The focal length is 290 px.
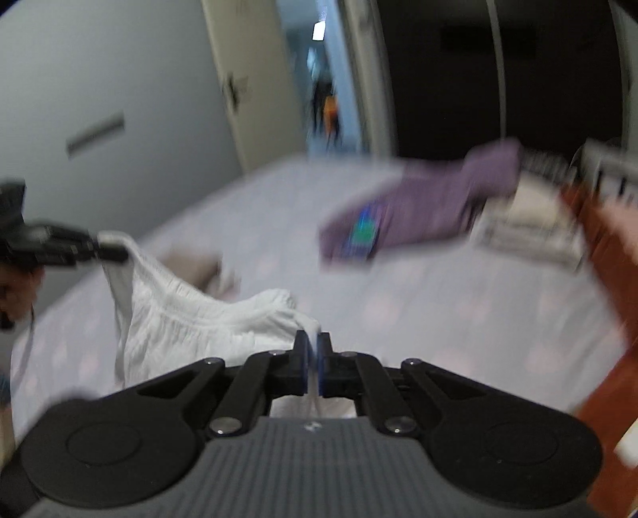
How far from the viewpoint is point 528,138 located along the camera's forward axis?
1.575 meters

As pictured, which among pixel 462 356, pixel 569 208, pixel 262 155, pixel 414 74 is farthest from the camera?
pixel 262 155

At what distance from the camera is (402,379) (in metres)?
0.078

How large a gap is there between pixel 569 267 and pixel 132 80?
2322 mm

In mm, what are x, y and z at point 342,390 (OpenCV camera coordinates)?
(8, 38, 83)

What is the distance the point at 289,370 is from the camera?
3.40 inches

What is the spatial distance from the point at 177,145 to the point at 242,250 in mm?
1364

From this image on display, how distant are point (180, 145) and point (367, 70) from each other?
5.023 ft

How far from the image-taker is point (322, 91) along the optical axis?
11.281 feet

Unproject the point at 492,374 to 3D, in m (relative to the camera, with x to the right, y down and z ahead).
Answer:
(0.301, 0.191, 0.419)

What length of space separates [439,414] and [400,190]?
813 mm

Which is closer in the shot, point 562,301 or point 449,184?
point 562,301

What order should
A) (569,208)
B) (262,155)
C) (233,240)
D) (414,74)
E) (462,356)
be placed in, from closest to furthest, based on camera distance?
(462,356) < (569,208) < (233,240) < (414,74) < (262,155)

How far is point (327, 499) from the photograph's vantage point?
0.115 ft

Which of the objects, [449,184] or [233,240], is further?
[233,240]

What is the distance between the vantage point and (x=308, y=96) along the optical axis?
362.0 cm

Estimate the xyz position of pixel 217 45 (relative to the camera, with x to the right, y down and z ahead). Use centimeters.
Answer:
(-73.0, -159.6, 166.3)

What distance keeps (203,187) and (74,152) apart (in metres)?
1.009

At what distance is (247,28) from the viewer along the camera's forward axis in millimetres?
1774

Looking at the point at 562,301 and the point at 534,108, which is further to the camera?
the point at 534,108

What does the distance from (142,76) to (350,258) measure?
1832mm

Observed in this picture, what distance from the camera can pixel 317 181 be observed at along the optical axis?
1300 millimetres

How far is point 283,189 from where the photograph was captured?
1.293m
